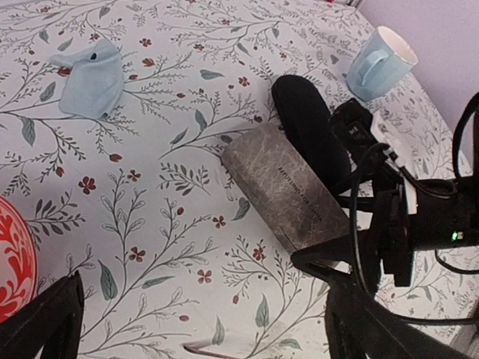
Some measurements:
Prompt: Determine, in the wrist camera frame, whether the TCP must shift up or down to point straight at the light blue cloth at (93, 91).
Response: up

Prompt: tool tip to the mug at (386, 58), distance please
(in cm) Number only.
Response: 40.5

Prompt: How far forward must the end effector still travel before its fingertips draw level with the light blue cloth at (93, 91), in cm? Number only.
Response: 23.6

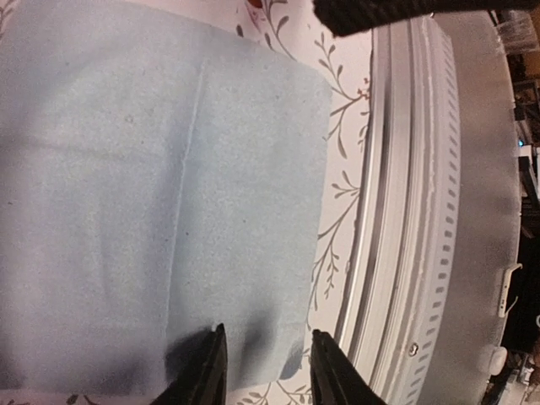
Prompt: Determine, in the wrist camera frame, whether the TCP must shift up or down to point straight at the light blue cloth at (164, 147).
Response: up

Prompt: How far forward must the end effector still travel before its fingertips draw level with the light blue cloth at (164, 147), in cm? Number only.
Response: 2.3

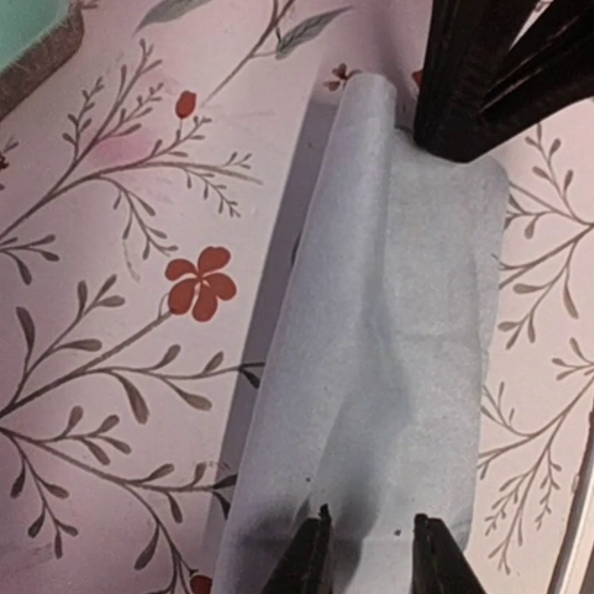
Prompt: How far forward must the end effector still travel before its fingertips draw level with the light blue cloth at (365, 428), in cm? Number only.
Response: 2.7

